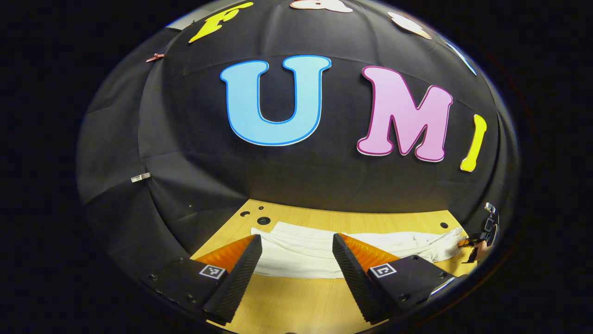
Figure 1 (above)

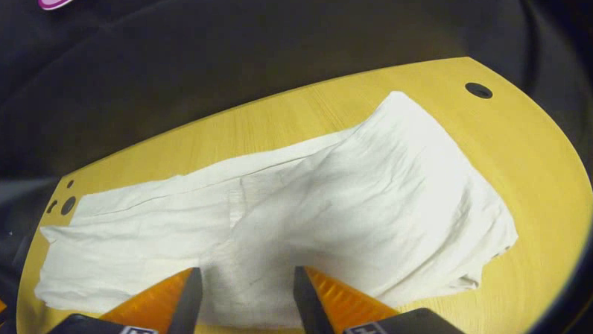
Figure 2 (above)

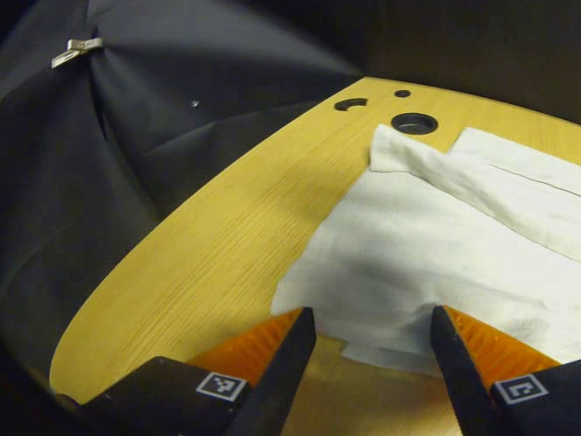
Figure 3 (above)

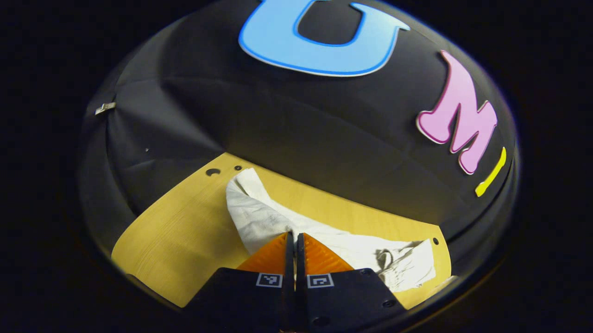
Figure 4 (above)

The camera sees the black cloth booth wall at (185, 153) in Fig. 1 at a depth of 53.6 centimeters.
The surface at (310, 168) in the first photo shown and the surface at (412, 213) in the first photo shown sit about 60.1 centimeters from each other.
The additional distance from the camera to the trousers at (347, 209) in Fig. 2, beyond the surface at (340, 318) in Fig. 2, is 10.9 centimeters.
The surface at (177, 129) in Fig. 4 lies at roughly 35.8 centimeters from the camera.
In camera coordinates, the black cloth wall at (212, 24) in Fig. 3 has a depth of 36.2 centimeters.
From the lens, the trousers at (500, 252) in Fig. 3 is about 14.5 centimeters away.
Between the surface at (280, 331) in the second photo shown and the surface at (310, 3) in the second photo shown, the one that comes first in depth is the surface at (280, 331) in the second photo shown.
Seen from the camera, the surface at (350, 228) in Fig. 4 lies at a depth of 37.2 centimeters.
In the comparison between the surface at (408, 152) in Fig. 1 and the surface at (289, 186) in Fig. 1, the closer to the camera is the surface at (408, 152) in Fig. 1.
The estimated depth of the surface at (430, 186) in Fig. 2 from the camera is 19.1 centimeters.
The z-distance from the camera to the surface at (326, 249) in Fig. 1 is 41.9 centimeters.
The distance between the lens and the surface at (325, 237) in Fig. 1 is 47.4 centimeters.
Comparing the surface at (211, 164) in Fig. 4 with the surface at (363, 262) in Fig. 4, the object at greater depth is the surface at (211, 164) in Fig. 4.
